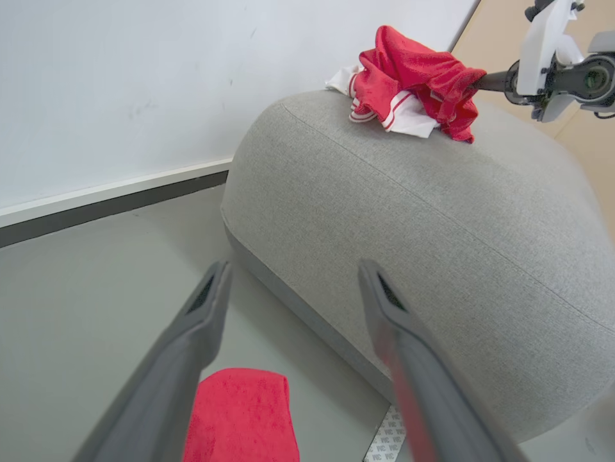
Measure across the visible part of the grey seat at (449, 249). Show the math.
Actual span ≈ 51.0 cm
Endpoints: (288, 98), (600, 391)
Apparent span = √((600 − 288)² + (391 − 98)²) = 428 px
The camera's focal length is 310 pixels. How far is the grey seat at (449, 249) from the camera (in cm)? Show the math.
Distance = focal length × actual span ÷ apparent span = 310 × 51.0 ÷ 428 = 36.9 cm
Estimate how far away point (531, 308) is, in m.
0.314
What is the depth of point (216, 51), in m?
0.568
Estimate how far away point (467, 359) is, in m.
0.349
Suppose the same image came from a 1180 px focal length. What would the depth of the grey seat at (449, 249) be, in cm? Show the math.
Distance = focal length × actual span ÷ apparent span = 1180 × 51.0 ÷ 428 = 140.6 cm
